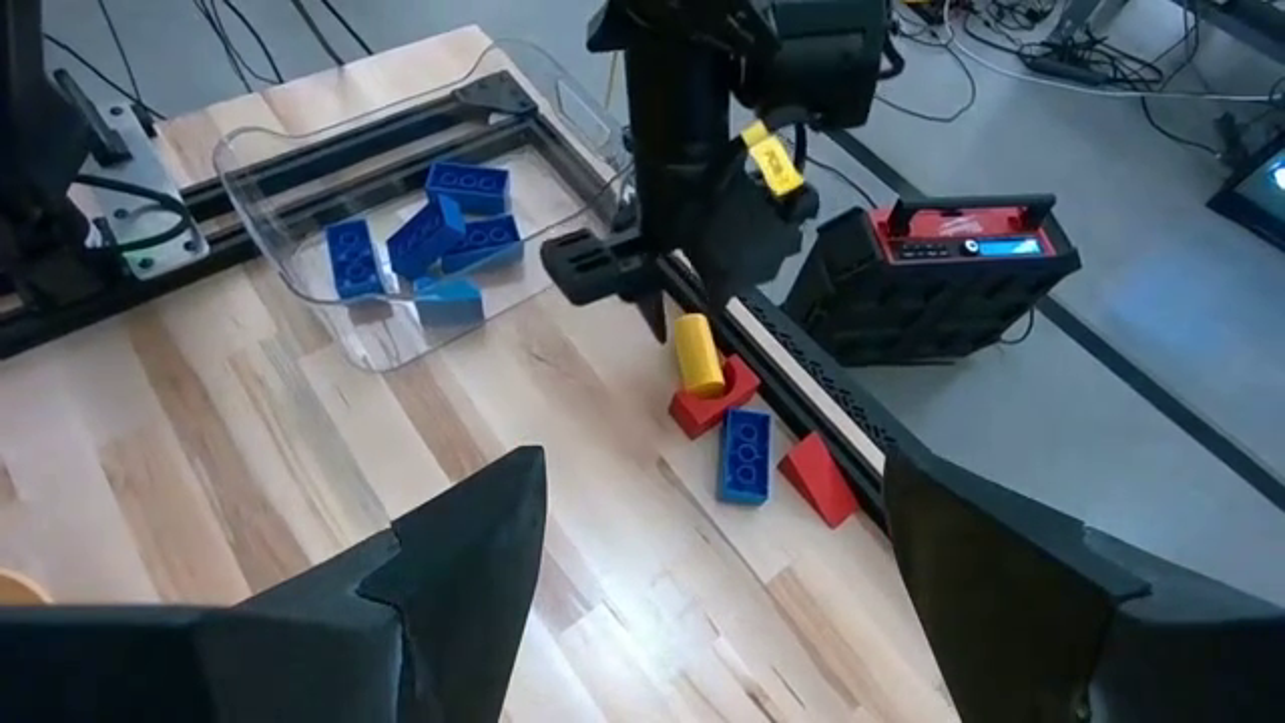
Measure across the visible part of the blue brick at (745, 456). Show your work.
Real size ≈ 6.8 cm
Edges: (742, 502), (749, 410)
Size in the image = sqrt((749 - 742)^2 + (502 - 410)^2) = 92 px
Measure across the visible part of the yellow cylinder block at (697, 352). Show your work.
Real size ≈ 6.6 cm
Edges: (689, 313), (706, 396)
Size in the image = sqrt((706 - 689)^2 + (396 - 313)^2) = 85 px
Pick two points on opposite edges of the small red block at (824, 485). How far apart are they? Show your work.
Real size ≈ 6.4 cm
Edges: (794, 446), (848, 516)
Size in the image = sqrt((848 - 794)^2 + (516 - 446)^2) = 88 px
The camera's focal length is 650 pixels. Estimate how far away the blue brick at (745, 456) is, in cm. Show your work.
Depth = focal length * real size / size in the image = 650 * 6.8 / 92 = 48.0 cm
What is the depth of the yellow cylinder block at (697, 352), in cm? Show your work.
Depth = focal length * real size / size in the image = 650 * 6.6 / 85 = 50.5 cm
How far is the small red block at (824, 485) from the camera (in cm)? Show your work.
Depth = focal length * real size / size in the image = 650 * 6.4 / 88 = 47.3 cm
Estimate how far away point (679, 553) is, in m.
0.437
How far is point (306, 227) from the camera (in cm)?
51.4
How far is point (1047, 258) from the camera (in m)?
1.268
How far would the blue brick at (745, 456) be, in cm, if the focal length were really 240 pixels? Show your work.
Depth = focal length * real size / size in the image = 240 * 6.8 / 92 = 17.7 cm
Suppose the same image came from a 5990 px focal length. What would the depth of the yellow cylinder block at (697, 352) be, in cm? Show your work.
Depth = focal length * real size / size in the image = 5990 * 6.6 / 85 = 465.1 cm
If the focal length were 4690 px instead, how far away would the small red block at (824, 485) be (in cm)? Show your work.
Depth = focal length * real size / size in the image = 4690 * 6.4 / 88 = 341.1 cm
